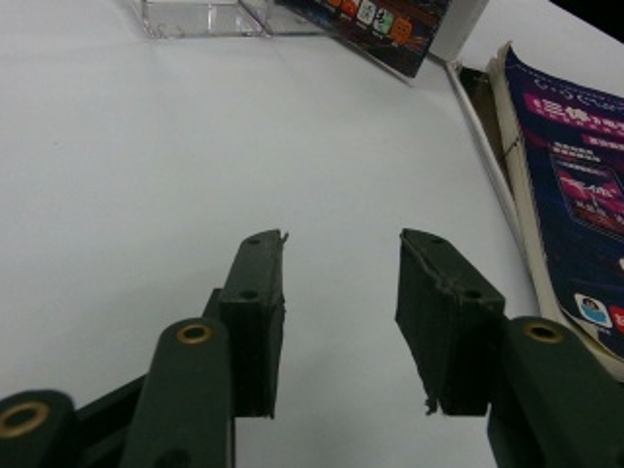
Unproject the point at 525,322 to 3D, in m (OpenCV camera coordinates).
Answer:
(0.035, 0.015, 0.070)

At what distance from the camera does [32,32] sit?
0.232 m

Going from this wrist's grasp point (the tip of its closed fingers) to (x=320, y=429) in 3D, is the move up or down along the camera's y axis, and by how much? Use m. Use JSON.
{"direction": "down", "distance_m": 0.050}

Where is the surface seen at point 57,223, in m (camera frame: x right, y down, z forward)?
(-0.092, -0.004, 0.151)

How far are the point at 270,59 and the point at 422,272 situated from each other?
230 mm

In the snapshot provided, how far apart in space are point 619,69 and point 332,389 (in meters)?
0.466

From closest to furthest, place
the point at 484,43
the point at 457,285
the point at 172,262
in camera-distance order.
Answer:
the point at 457,285 < the point at 172,262 < the point at 484,43

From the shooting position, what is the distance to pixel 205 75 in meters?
0.243

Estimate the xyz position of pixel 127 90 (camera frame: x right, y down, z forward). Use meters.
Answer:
(-0.095, -0.074, 0.216)

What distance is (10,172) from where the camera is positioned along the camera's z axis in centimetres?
16.2

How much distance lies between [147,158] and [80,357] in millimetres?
93

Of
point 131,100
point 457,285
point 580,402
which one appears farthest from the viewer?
point 131,100

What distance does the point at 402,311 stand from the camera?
0.326 ft

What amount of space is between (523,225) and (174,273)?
161 millimetres

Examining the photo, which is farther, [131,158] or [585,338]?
[131,158]

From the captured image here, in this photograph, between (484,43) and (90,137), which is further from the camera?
(484,43)

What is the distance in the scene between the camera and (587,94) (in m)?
0.320

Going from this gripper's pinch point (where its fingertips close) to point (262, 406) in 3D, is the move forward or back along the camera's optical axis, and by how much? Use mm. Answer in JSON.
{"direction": "back", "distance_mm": 37}

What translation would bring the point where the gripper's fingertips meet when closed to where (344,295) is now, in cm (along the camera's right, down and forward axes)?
(0.4, 1.6, 4.6)

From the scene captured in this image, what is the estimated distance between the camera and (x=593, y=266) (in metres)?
0.182

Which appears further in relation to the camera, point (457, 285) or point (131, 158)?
point (131, 158)

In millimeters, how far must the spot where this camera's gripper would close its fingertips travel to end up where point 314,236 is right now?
64

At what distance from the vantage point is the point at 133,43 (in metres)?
0.249

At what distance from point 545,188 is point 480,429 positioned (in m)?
0.135

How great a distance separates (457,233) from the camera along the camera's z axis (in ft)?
0.654

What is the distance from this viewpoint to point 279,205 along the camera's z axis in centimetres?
18.4
